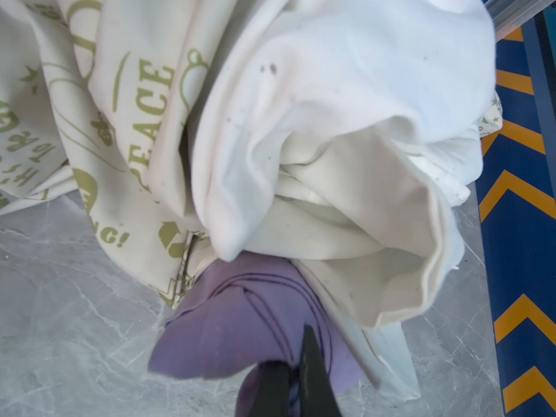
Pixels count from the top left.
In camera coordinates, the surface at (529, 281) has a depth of 307 millimetres.
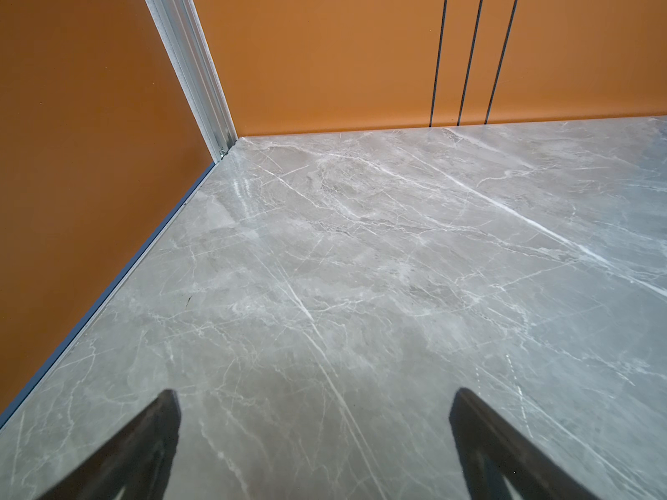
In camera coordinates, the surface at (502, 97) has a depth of 383 millimetres.
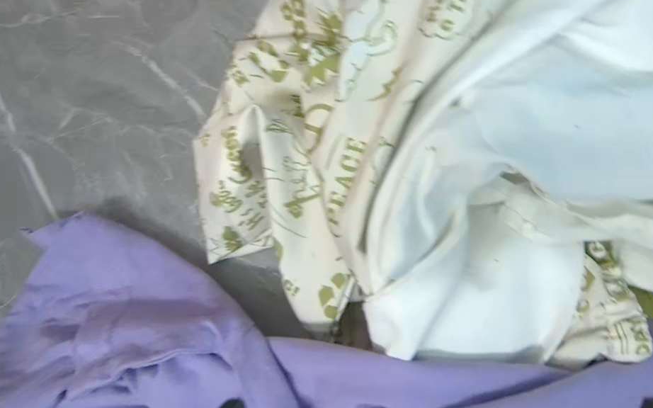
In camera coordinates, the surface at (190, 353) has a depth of 320 millimetres.
